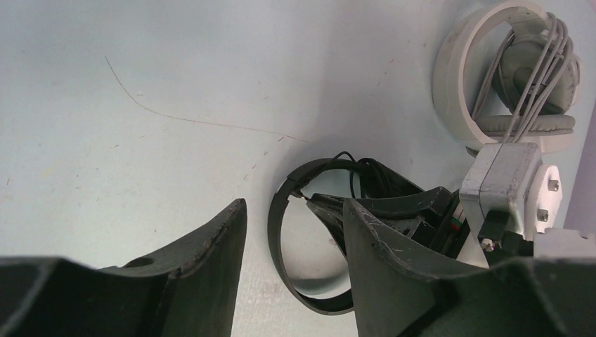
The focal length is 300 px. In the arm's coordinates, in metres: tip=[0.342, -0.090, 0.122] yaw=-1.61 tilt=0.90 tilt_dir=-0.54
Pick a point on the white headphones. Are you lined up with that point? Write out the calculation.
White headphones: pixel (533, 74)
Going straight down, the gripper lands at: (224, 175)
Gap right in the image: about 0.335 m
Gap up in the image: about 0.100 m
Image right, in the arm's axes = (cos(yaw), sin(yaw)) = (cos(-1.61), sin(-1.61)) = (-0.039, -0.999)
Image up, in the arm's axes = (-sin(yaw), cos(yaw)) = (0.999, -0.039)
Move = gap right * image right + gap up * image up = 0.335 * (-0.039, -0.999) + 0.100 * (0.999, -0.039) = (0.087, -0.339) m
Goal = tip + move = (0.342, -0.090) + (0.087, -0.339) = (0.429, -0.429) m
Length of the move = sqrt(0.087^2 + (-0.339)^2) = 0.350 m
Lined up (within 0.02 m)? 0.350 >= 0.02, so no
